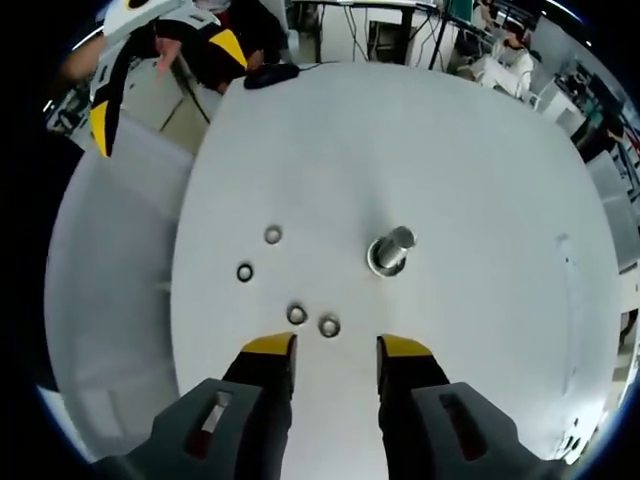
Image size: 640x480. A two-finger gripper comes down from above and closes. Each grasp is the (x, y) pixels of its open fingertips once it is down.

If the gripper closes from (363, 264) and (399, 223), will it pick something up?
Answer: Yes

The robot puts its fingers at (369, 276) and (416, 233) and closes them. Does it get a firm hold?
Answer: Yes

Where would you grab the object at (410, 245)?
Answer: [[371, 236], [410, 270]]

